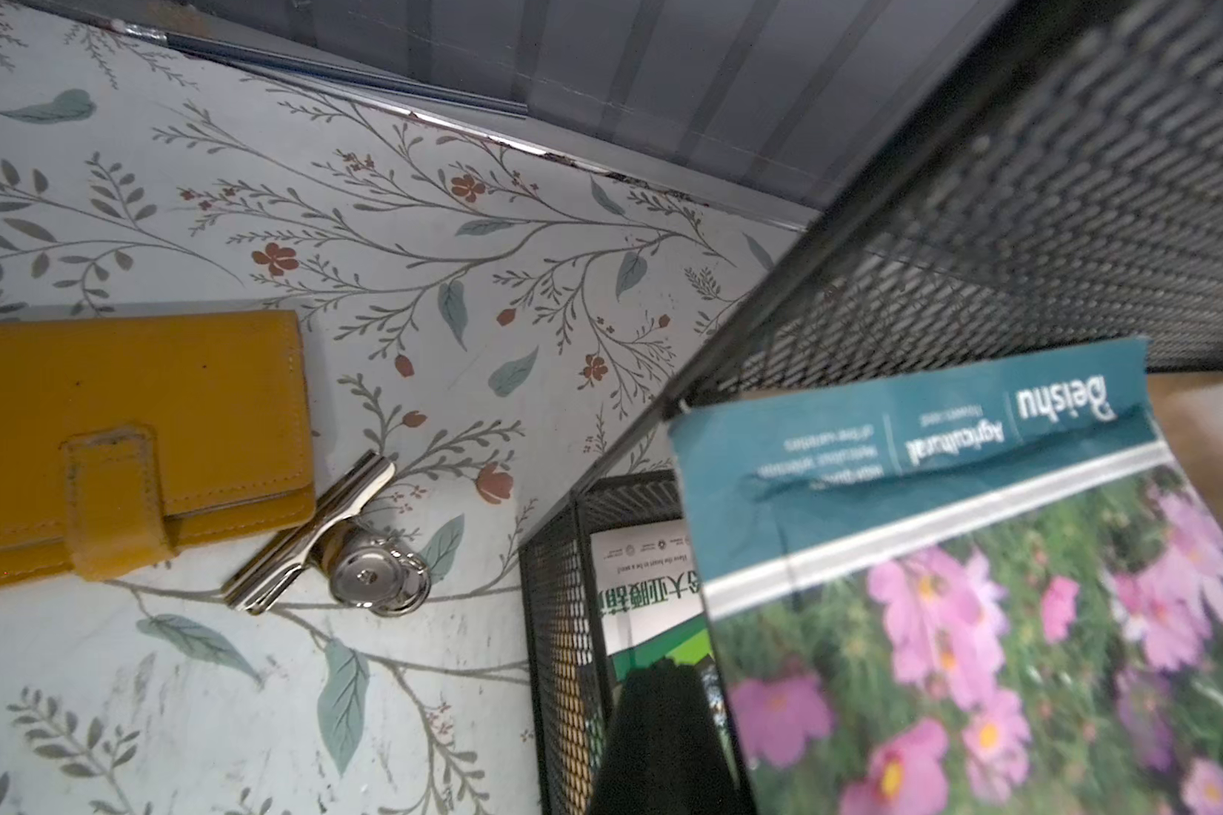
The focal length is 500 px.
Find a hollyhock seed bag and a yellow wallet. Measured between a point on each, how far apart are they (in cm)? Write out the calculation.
Hollyhock seed bag: at (1004, 661), depth: about 8.7 cm
Yellow wallet: at (130, 433), depth: about 16.0 cm
Gap in the image plane: about 23.2 cm
Depth gap = 16.0 - 8.7 = 7.3 cm
Total distance = sqrt(gap in the image plane^2 + depth gap^2) = sqrt(23.2^2 + 7.3^2) = 24.3 cm
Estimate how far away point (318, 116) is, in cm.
24.0
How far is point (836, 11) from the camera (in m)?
0.27
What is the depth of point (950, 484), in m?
0.10
